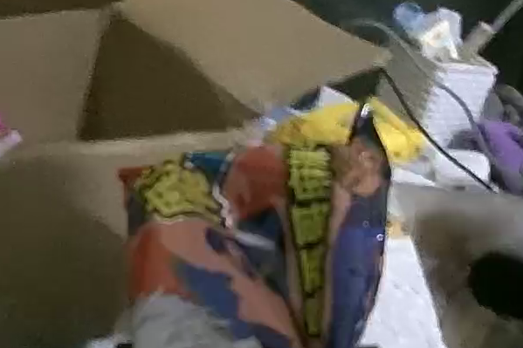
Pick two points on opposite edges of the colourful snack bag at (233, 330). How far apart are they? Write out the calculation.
Actual size ≈ 5.1 cm
Edges: (131, 328), (360, 334)
Apparent size = sqrt((360 - 131)^2 + (334 - 328)^2) = 229 px
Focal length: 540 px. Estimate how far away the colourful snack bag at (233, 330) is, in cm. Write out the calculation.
Distance = focal length * actual size / apparent size = 540 * 5.1 / 229 = 12.0 cm
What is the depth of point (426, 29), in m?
0.505
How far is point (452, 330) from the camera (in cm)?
16.8
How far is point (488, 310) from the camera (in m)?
0.160
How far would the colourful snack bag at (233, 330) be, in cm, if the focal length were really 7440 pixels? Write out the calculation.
Distance = focal length * actual size / apparent size = 7440 * 5.1 / 229 = 165.7 cm
